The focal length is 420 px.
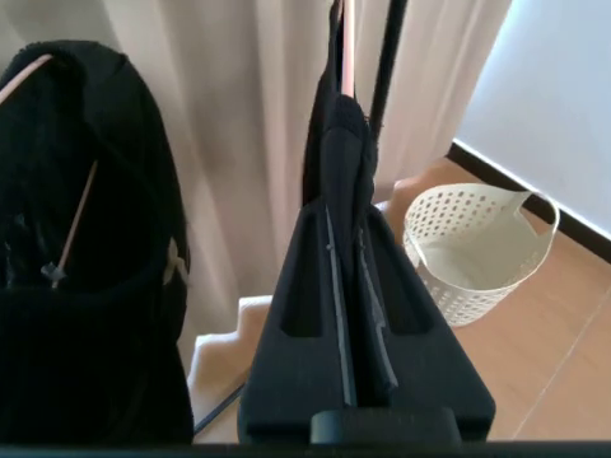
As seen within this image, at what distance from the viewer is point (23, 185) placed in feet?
1.036

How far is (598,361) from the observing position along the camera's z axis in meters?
1.270

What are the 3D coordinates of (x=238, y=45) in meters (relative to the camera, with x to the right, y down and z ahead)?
(-0.102, -0.282, 0.630)

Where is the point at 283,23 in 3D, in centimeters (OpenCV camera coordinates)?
(-3.4, -32.2, 64.3)

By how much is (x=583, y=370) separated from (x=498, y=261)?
1.356 ft

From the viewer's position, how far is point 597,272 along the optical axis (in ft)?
4.816

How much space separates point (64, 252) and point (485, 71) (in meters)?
1.516

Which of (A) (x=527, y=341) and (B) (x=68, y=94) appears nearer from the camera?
(B) (x=68, y=94)

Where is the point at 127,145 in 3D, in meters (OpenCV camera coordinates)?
(-0.168, -0.079, 0.391)

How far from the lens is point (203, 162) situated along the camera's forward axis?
80.5 centimetres

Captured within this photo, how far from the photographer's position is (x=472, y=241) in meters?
1.409

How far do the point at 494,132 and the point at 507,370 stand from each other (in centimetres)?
88.7

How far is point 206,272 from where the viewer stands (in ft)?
3.440

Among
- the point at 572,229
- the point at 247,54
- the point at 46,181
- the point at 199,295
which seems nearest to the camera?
the point at 46,181

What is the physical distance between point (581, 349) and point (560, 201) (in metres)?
0.555

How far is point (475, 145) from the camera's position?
168.5cm

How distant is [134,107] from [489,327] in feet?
4.249

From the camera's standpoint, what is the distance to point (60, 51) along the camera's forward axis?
0.344 metres

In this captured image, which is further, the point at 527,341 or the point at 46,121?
the point at 527,341

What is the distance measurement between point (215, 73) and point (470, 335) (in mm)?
1128

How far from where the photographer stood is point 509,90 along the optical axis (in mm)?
1444

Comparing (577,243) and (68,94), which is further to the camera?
(577,243)

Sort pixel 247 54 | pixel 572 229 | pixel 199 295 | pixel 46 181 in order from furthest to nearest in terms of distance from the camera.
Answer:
pixel 572 229, pixel 199 295, pixel 247 54, pixel 46 181
